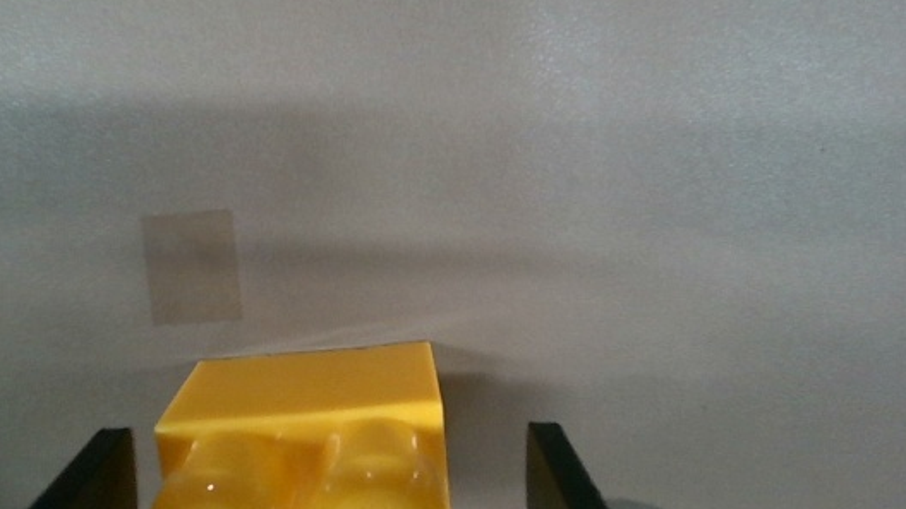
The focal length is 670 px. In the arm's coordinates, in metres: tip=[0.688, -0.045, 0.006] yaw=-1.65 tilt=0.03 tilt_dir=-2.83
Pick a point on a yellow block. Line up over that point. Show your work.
Yellow block: at (289, 449)
Going straight down, the gripper lands at: (334, 438)
Offset right in the image ≈ -0.009 m
Offset up in the image ≈ 0.005 m
Image right, in the arm's axes = (cos(yaw), sin(yaw)) = (cos(-1.65), sin(-1.65)) = (-0.079, -0.997)
Image up, in the arm's axes = (-sin(yaw), cos(yaw)) = (0.997, -0.079)
Move = offset right × image right + offset up × image up = -0.009 × (-0.079, -0.997) + 0.005 × (0.997, -0.079) = (0.006, 0.009) m
New position = tip + move = (0.688, -0.045) + (0.006, 0.009) = (0.694, -0.036) m
Length of the move = √(0.006² + 0.009²) = 0.011 m
Lined up to begin with (within 0.02 m)? 0.011 < 0.02, so yes
